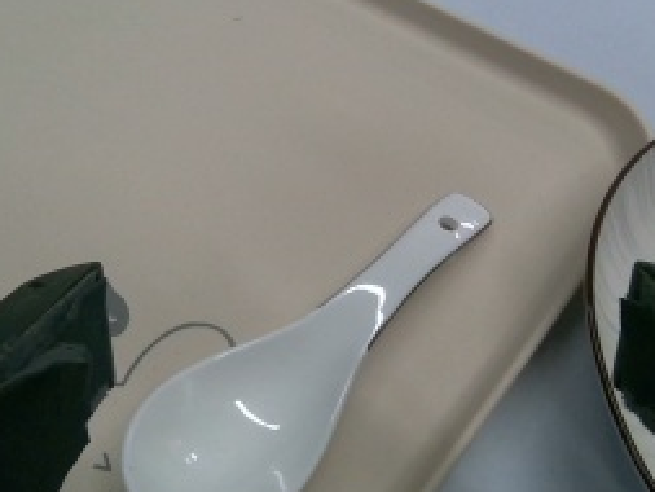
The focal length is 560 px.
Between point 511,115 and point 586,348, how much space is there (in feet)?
0.315

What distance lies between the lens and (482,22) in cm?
25.6

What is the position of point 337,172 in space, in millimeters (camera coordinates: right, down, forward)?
(4, -27, 206)

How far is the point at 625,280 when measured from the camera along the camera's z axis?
0.170m

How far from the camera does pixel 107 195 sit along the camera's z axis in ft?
0.659

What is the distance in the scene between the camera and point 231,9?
0.845ft

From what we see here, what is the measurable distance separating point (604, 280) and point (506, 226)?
0.139ft

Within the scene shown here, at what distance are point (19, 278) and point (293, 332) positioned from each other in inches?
3.77

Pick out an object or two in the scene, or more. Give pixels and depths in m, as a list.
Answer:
- spoon (286,397): 0.152 m
- tray (156,138): 0.216 m

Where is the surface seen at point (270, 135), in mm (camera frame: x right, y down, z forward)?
(-22, -42, 216)

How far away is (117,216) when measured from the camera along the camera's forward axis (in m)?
0.196

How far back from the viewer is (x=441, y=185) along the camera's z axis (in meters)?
0.203

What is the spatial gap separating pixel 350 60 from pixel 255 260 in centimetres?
10.3

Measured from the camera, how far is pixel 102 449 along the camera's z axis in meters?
0.153

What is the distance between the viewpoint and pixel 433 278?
18.2cm

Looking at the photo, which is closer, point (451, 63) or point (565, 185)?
point (565, 185)

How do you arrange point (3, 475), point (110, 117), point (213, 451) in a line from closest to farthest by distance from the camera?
point (3, 475) < point (213, 451) < point (110, 117)

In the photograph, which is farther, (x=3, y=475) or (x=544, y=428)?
(x=544, y=428)
